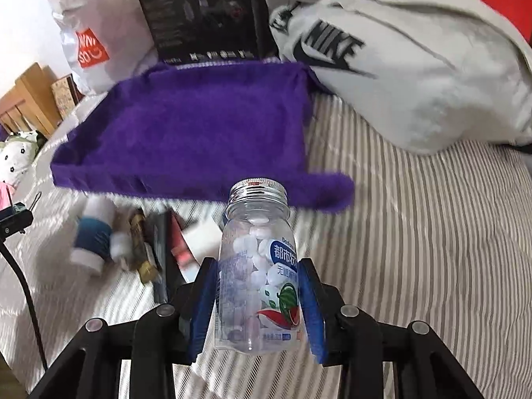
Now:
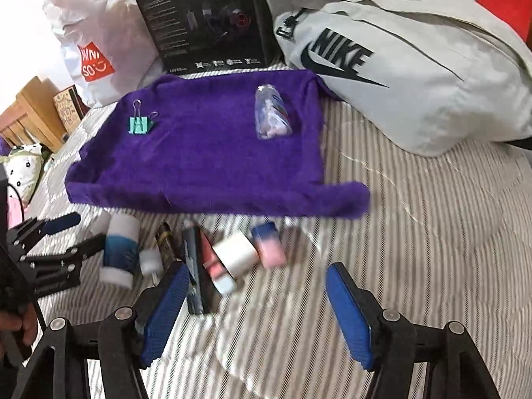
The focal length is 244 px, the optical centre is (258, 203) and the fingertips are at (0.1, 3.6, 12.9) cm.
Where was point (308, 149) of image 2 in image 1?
[292, 138]
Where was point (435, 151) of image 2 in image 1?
[429, 149]
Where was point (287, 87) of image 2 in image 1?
[276, 78]
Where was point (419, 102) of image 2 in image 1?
[412, 94]
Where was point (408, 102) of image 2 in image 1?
[400, 94]
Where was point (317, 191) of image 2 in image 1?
[297, 179]
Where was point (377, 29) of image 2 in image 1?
[371, 21]
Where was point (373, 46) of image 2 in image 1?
[365, 37]
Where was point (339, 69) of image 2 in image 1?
[331, 60]
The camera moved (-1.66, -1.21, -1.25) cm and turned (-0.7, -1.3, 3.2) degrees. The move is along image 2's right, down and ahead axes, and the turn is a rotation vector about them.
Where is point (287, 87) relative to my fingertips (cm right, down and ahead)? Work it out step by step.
Same point in image 1: (276, 78)
Lens distortion: too large to triangulate
Estimated depth ~ 30.2 cm
Right of the camera ~ 4.0 cm
Down from the camera ~ -15.6 cm
Offset = (right, down, depth) - fingertips = (4.0, -15.6, 30.2) - (0.1, 3.6, 12.9) = (3.9, -19.2, 17.3) cm
Between the fingers? no
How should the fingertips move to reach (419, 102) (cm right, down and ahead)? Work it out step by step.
Same point in image 1: (412, 94)
Lens distortion: too large to triangulate
Estimated depth ~ 18.0 cm
Right of the camera ~ 15.4 cm
Down from the camera ~ -9.6 cm
Offset = (right, down, depth) - fingertips = (15.4, -9.6, 18.0) - (0.1, 3.6, 12.9) = (15.3, -13.2, 5.1) cm
Between the fingers? no
